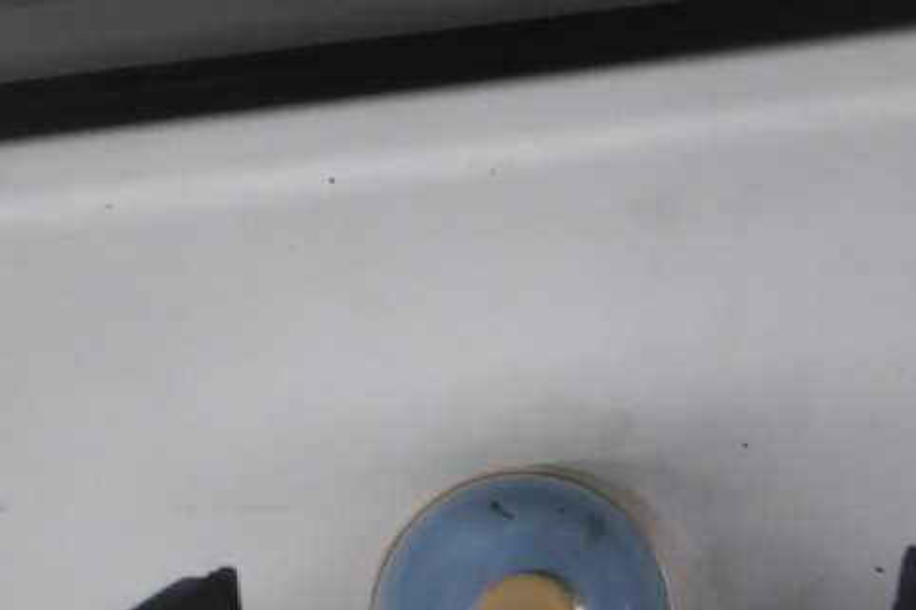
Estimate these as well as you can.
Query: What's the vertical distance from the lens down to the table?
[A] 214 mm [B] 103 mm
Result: [A] 214 mm
